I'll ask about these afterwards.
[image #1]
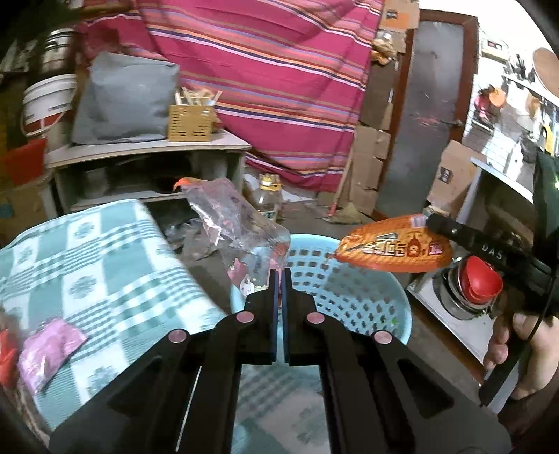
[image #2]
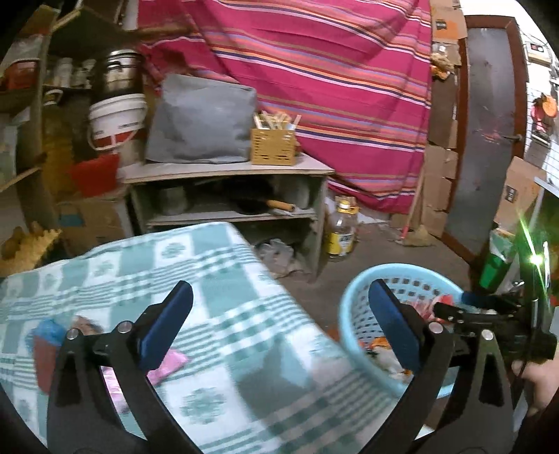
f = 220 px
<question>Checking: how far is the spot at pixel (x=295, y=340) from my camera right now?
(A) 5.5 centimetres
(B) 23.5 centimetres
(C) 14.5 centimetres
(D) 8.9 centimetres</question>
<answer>(B) 23.5 centimetres</answer>
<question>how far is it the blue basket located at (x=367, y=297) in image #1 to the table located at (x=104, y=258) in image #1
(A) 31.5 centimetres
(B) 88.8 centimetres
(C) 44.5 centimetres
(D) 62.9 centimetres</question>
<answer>(C) 44.5 centimetres</answer>
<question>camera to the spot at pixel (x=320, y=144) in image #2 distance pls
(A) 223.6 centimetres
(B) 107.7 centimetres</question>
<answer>(B) 107.7 centimetres</answer>
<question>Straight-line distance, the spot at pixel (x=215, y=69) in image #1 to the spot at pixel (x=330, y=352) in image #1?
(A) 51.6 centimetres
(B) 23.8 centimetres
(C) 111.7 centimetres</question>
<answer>(C) 111.7 centimetres</answer>
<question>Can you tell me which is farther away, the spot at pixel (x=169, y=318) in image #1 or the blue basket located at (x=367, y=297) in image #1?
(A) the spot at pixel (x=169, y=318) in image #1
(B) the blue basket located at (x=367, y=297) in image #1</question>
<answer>(B) the blue basket located at (x=367, y=297) in image #1</answer>
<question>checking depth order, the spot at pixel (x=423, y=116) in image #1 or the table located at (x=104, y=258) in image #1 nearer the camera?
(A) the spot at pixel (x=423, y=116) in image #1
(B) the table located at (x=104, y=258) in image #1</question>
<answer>(B) the table located at (x=104, y=258) in image #1</answer>
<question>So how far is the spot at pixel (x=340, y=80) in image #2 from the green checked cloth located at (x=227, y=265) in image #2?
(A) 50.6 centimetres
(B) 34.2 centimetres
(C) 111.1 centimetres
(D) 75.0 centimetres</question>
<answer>(C) 111.1 centimetres</answer>
